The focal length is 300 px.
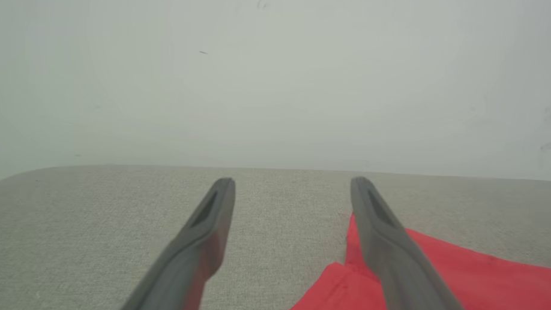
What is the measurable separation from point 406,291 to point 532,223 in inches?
18.50

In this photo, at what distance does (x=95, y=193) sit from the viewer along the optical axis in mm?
406

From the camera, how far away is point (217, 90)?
0.60 metres

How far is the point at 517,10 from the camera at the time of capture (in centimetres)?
55.9

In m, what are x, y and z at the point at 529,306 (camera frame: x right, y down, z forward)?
(0.213, 0.128, 0.219)

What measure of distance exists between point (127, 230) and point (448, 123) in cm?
66.7

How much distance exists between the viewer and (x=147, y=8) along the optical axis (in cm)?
53.9

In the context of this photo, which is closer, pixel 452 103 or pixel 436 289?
pixel 436 289

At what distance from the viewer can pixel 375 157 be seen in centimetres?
68.3

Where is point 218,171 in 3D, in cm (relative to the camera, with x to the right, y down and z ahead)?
(-9.2, 2.6, 48.7)

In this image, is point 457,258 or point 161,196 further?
point 161,196

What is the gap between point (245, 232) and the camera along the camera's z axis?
13.21 inches

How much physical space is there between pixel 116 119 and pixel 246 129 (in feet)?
0.85

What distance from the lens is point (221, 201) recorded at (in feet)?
0.30

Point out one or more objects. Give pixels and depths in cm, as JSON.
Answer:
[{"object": "red cloth", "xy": [520, 295], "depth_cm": 23.6}]

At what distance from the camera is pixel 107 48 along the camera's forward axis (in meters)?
0.56

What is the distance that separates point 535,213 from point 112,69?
2.510 feet

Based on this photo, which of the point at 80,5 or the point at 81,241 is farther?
the point at 80,5
